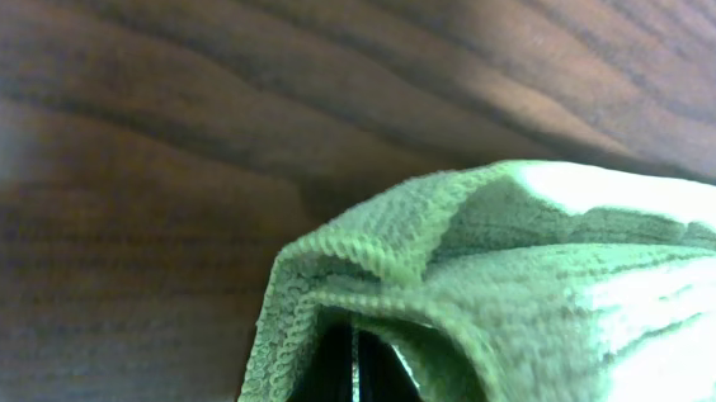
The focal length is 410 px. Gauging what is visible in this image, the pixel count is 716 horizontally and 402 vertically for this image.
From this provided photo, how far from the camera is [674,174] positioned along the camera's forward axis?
0.16 m

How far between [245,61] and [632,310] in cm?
11.5

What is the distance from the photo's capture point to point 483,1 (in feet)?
0.30

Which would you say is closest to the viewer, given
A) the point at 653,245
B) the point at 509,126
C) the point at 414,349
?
the point at 414,349

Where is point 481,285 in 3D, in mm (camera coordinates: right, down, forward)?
(26, 18, 88)

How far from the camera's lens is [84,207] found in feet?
0.21

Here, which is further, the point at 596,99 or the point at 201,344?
the point at 596,99

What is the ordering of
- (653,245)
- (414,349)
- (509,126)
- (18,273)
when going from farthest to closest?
(653,245) → (509,126) → (414,349) → (18,273)

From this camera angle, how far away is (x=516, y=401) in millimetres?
77

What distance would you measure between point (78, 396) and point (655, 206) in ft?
0.54

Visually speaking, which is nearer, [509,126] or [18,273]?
[18,273]

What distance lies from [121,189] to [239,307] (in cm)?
3.2

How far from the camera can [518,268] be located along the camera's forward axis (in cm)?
9.8

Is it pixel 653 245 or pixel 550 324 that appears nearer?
pixel 550 324

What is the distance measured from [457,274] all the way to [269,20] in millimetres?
63

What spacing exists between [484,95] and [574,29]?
35 mm

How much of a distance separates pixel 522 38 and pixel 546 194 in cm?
3.9

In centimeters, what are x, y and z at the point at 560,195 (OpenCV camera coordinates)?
(5.4, -0.1, 11.0)

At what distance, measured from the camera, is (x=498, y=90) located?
101mm

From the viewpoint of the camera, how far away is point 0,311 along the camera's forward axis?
61mm

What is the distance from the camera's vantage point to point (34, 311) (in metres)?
0.06

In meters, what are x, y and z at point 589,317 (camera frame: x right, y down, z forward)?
(0.055, 0.028, 0.100)

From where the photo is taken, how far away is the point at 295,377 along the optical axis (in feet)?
0.24
